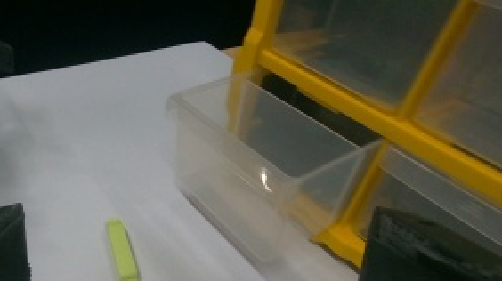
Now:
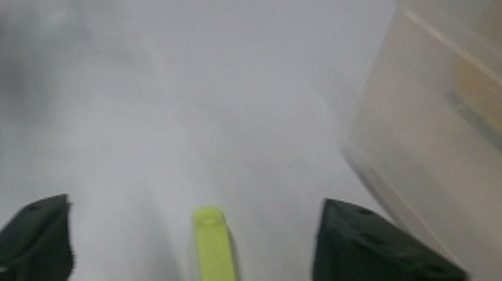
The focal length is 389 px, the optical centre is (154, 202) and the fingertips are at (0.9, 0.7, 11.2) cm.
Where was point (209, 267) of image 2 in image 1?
[115, 241]
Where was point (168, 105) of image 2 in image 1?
[85, 172]
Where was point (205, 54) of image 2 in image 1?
[104, 145]
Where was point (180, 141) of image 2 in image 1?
[94, 189]
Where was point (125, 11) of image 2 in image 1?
[53, 123]
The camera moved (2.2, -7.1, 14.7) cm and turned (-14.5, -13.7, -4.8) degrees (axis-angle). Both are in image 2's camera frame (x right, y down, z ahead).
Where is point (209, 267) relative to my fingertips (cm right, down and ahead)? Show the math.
Match in image 1: (115, 241)
Lens distortion: small
Without the rotation = (115, 241) rotated by (14.5, 13.7, 4.8) degrees = (210, 142)
Parallax in y = 142 - 267 = -125 px
Pixels from centre = 142 - 202 = -60 px
Depth = (focal length * move down - pixels from centre * move ahead) / parallax = (389 * (-7.1) - (-60) * 14.7) / (-125) = (-2761.9 - (-882)) / (-125) = -1879.9 / (-125) = 15.0 cm
Right of the camera = (x - centre x) * depth / focal length = (209 - 154) * 15.0 / 389 = 2.1 cm
Down from the camera = (y - centre y) * depth / focal length = (267 - 202) * 15.0 / 389 = 2.5 cm
From the fingertips = (right, down, depth) - fingertips = (2.1, 2.5, 15.0) - (0.9, 0.7, 11.2) = (1.2, 1.8, 3.8) cm
Between the fingers? no
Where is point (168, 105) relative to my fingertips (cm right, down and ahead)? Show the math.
Match in image 1: (85, 172)
Lens distortion: small
Without the rotation = (85, 172) rotated by (14.5, 13.7, 4.8) degrees = (185, 67)
Parallax in y = 67 - 105 = -38 px
Pixels from centre = 67 - 202 = -135 px
Depth = (focal length * move down - pixels from centre * move ahead) / parallax = (389 * (-7.1) - (-135) * 14.7) / (-38) = (-2761.9 - (-1984.5)) / (-38) = -777.4 / (-38) = 20.5 cm
Right of the camera = (x - centre x) * depth / focal length = (168 - 154) * 20.5 / 389 = 0.7 cm
Down from the camera = (y - centre y) * depth / focal length = (105 - 202) * 20.5 / 389 = -5.1 cm
From the fingertips = (right, down, depth) - fingertips = (0.7, -5.1, 20.5) - (0.9, 0.7, 11.2) = (-0.2, -5.8, 9.3) cm
Between the fingers? no
